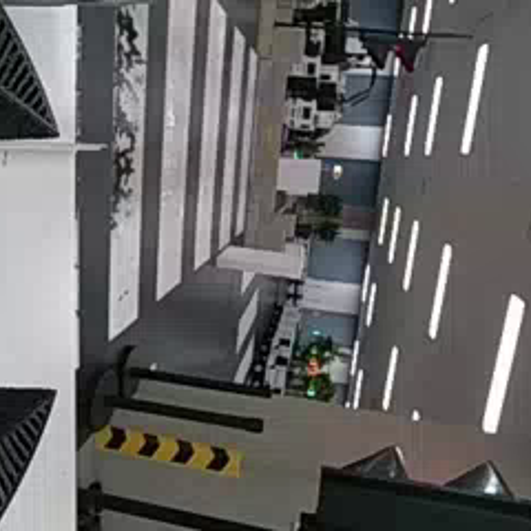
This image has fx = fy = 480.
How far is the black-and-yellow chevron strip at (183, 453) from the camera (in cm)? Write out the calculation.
Actual size ≈ 78.1 cm
Edges: (96, 435), (239, 465)
Size in the image = √((239 − 96)² + (465 − 435)²) = 146 px
Depth = focal length × actual size / size in the image = 480 × 78.1 / 146 = 256.8 cm
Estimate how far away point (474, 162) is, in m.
5.457
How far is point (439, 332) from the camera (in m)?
6.060
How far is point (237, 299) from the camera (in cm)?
675.5
